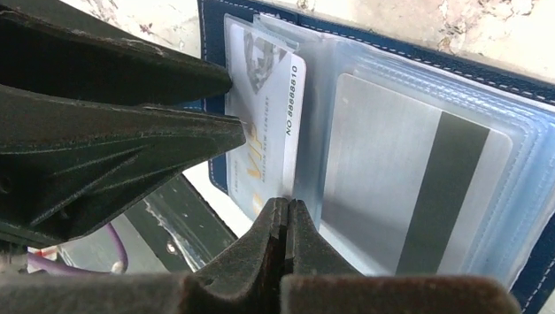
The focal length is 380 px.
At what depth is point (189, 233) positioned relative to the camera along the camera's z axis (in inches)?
11.03

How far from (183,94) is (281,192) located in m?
0.058

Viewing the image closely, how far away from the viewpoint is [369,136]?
0.122 m

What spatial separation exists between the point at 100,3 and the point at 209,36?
0.113m

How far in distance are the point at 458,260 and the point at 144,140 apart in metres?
0.108

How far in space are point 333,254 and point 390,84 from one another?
0.176 feet

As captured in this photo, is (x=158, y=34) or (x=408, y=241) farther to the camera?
(x=158, y=34)

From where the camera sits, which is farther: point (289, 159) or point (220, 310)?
point (289, 159)

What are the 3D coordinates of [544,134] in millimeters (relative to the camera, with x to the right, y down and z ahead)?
(64, -5, 87)

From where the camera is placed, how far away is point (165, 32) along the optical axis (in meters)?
0.202

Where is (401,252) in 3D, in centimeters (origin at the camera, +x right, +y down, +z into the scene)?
(4.2, 3.2, 12.6)

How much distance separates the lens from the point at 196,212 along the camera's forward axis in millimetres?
261

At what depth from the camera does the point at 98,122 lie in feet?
0.384

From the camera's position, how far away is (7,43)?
12.1 centimetres

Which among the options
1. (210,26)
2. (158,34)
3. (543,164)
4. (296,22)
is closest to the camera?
(543,164)

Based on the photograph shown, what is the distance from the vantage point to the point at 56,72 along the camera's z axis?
135mm

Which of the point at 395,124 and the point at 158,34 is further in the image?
the point at 158,34

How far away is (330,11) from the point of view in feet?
0.414

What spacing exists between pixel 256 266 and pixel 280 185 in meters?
0.075

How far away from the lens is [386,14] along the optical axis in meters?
0.112

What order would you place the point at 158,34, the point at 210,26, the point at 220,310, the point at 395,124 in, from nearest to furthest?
the point at 220,310
the point at 395,124
the point at 210,26
the point at 158,34

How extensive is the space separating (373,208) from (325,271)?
57mm

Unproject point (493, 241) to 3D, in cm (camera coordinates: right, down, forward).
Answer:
(6.1, 2.4, 10.3)
